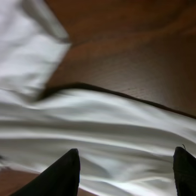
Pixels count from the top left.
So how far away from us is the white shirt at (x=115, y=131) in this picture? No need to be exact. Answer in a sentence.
The depth is 24 cm.
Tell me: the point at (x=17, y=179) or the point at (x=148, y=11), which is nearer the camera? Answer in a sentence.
I'd say the point at (x=148, y=11).
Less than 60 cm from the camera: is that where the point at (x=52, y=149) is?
Yes.
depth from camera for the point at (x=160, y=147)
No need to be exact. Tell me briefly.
23 cm from the camera.
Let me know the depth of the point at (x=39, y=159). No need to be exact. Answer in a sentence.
I'd estimate 30 cm.
